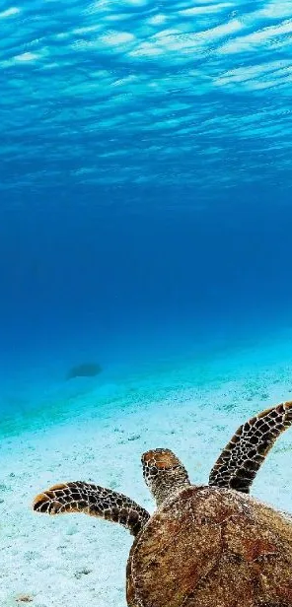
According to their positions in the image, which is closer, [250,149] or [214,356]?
[214,356]

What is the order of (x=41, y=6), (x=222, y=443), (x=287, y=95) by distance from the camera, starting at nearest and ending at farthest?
1. (x=222, y=443)
2. (x=41, y=6)
3. (x=287, y=95)

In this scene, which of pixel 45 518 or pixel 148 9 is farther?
pixel 148 9

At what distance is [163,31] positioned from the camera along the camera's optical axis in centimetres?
1814

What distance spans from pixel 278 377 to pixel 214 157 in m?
21.7

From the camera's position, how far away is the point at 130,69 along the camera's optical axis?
68.1ft

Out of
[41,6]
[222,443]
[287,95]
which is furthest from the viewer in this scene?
[287,95]

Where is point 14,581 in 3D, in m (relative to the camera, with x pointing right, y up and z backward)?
(-1.46, -3.10, -6.11)

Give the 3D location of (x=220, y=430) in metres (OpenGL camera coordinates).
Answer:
(1.55, -2.65, -11.51)

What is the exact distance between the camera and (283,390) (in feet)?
47.4

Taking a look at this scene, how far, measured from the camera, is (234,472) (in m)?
4.44

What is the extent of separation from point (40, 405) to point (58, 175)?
66.3ft

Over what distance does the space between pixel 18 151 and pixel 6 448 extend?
776 inches

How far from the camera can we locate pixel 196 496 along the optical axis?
361cm

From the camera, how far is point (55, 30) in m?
17.3

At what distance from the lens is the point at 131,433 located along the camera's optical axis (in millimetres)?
12477

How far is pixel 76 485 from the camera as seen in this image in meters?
4.60

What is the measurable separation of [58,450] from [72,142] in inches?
800

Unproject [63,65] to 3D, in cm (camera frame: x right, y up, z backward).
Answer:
(-284, 822, -1997)

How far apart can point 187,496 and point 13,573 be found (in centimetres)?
364

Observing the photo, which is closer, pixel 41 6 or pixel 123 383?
pixel 41 6

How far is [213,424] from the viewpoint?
39.6 ft

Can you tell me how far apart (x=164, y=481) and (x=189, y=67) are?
19491 mm
